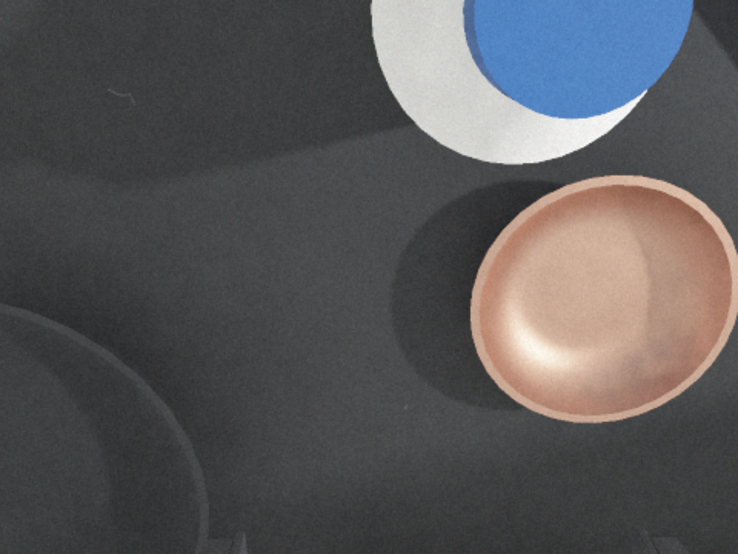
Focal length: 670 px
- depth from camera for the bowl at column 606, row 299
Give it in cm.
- 24.0 cm
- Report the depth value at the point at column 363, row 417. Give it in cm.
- 26.4 cm
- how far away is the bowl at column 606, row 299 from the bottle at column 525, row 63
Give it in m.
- 0.164 m
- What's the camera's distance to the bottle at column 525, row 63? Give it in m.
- 0.094 m
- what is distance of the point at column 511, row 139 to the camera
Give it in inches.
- 5.0 in
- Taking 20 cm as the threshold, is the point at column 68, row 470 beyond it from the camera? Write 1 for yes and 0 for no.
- 1
